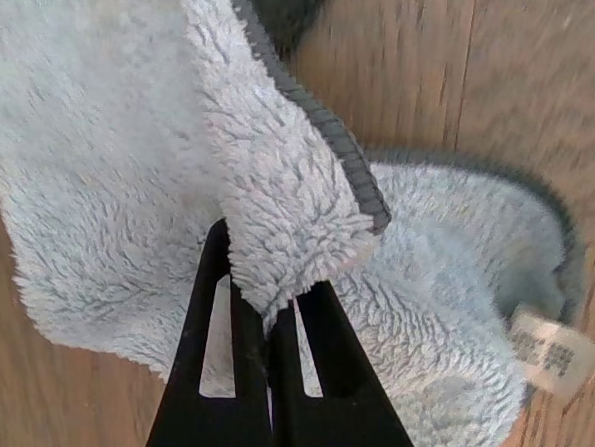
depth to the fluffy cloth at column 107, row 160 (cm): 15.5
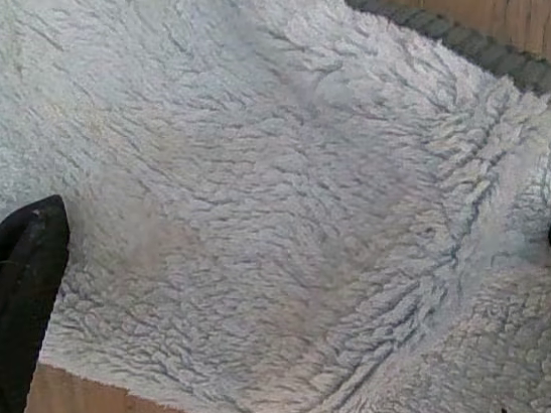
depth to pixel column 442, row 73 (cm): 9.5
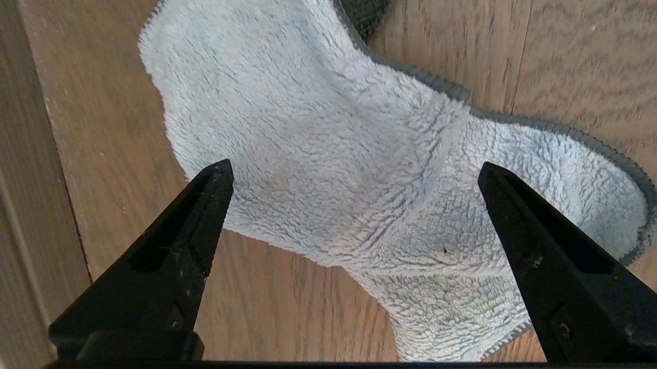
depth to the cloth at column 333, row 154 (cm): 12.1
